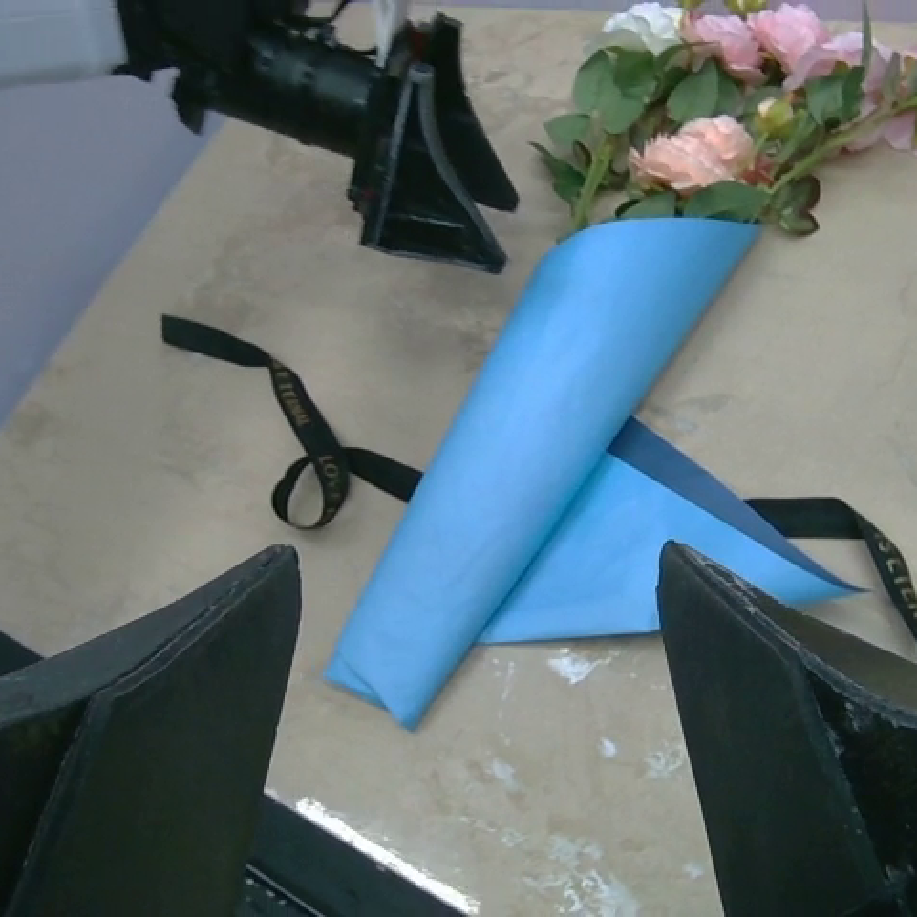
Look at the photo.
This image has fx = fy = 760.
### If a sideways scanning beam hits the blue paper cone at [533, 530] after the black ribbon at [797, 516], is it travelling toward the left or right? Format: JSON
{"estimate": "left"}

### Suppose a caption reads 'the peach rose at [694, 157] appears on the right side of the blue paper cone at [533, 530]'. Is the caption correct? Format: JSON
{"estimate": "yes"}

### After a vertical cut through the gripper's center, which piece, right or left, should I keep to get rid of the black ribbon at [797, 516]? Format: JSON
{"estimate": "left"}

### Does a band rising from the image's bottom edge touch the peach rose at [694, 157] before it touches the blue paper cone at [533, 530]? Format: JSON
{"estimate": "no"}

